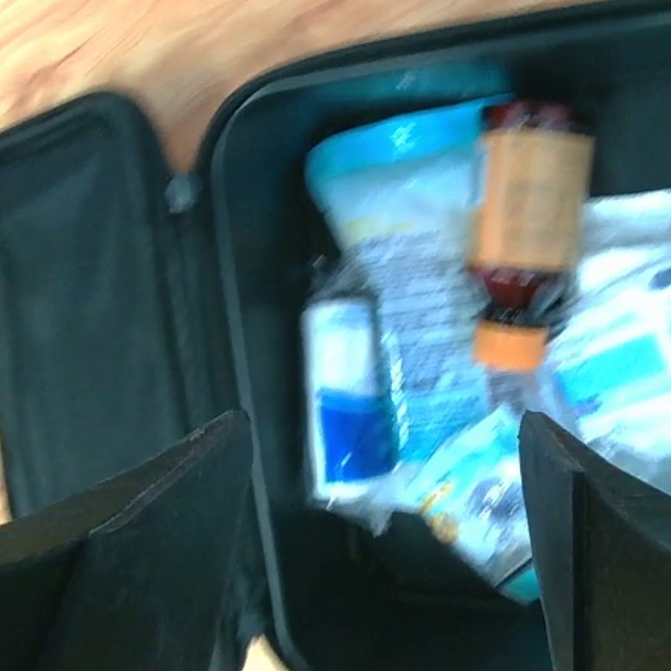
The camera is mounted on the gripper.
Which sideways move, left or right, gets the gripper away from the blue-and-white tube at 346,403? right
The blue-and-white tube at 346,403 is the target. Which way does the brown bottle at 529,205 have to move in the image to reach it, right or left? left
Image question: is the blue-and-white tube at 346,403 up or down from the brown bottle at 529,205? down
